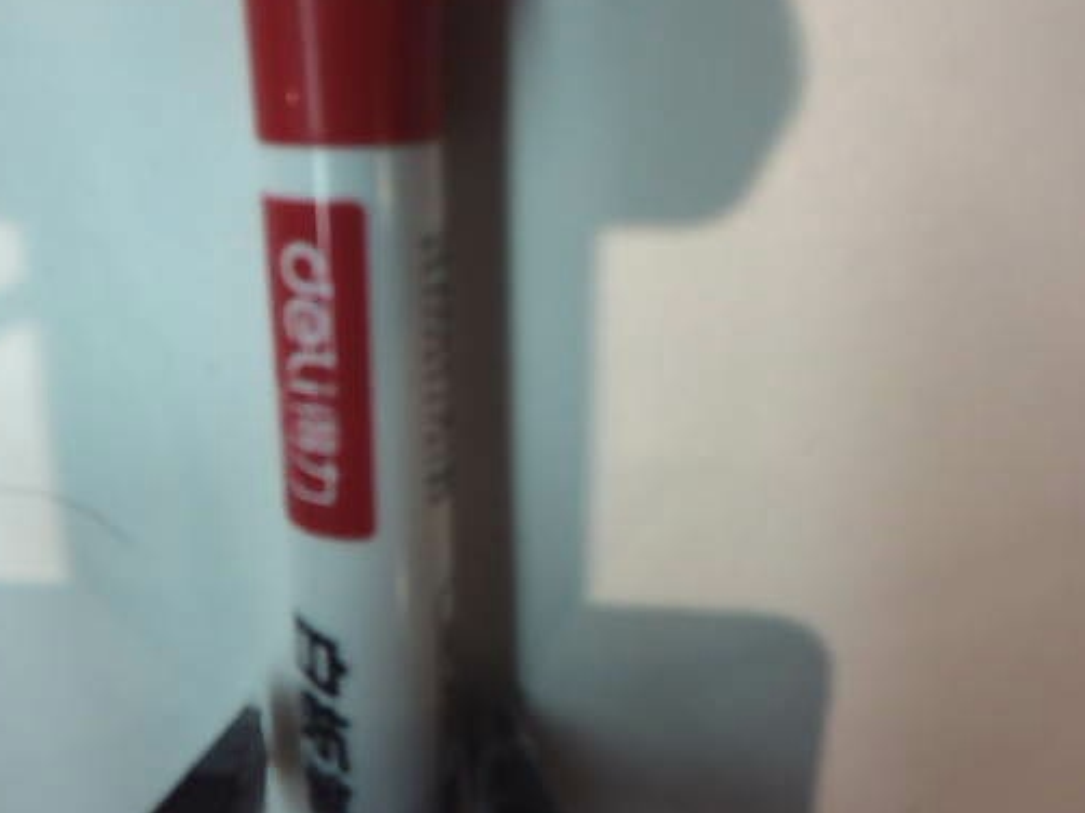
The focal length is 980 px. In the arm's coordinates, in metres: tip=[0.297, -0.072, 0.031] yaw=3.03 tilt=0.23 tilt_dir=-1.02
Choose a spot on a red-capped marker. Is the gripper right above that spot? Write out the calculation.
Red-capped marker: pixel (342, 353)
Going straight down, the gripper lands at: (378, 748)
Gap right in the picture ≈ 0.000 m
Gap up in the picture ≈ 0.043 m
Picture right, in the arm's axes = (cos(yaw), sin(yaw)) = (cos(3.03), sin(3.03)) = (-0.994, 0.111)
Picture up, in the arm's axes = (-sin(yaw), cos(yaw)) = (-0.111, -0.994)
Move = gap right × picture right + gap up × picture up = 0.000 × (-0.994, 0.111) + 0.043 × (-0.111, -0.994) = (-0.005, -0.043) m
Target = tip + move = (0.297, -0.072) + (-0.005, -0.043) = (0.292, -0.115) m
Length of the move = √((-0.005)² + (-0.043)²) = 0.043 m
Lined up (within 0.02 m)? 0.043 ≥ 0.02, so no
